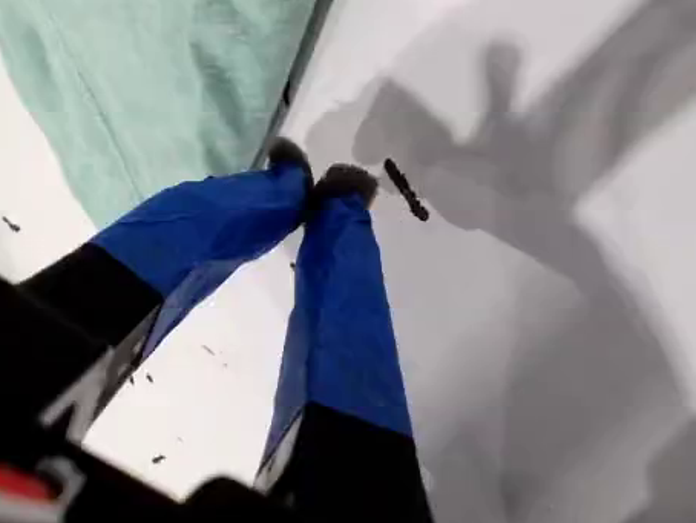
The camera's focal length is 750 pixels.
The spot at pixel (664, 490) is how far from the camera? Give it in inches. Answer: 6.6 inches
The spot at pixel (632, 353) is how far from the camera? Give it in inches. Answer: 6.5 inches
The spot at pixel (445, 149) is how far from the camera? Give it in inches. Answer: 7.1 inches
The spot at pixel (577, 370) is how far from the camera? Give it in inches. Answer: 6.8 inches
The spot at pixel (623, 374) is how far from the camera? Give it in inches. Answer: 6.6 inches
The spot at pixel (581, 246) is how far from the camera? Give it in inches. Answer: 6.6 inches
